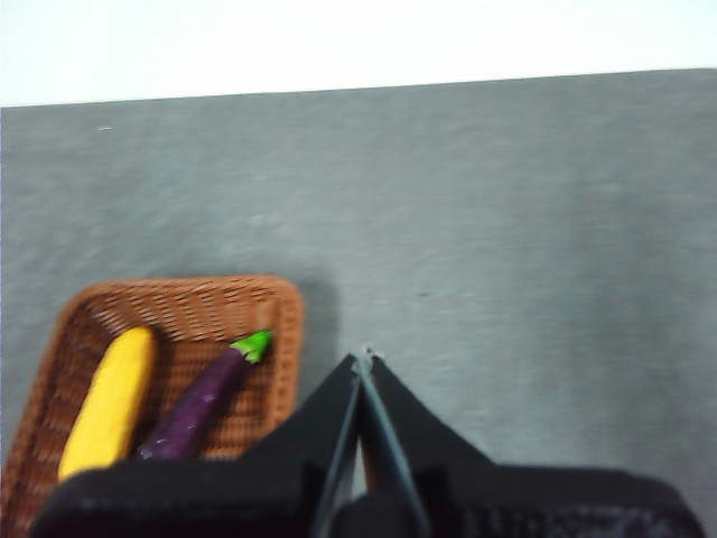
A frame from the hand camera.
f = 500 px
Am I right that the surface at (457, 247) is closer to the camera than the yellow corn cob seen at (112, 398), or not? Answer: No.
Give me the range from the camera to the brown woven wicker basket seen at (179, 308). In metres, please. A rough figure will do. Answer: 0.41
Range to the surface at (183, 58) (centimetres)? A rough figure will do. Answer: 56
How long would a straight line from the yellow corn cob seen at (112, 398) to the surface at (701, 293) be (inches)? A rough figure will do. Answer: 19
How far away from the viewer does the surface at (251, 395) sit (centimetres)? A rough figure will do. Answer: 40
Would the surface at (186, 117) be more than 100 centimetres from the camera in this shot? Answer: No.
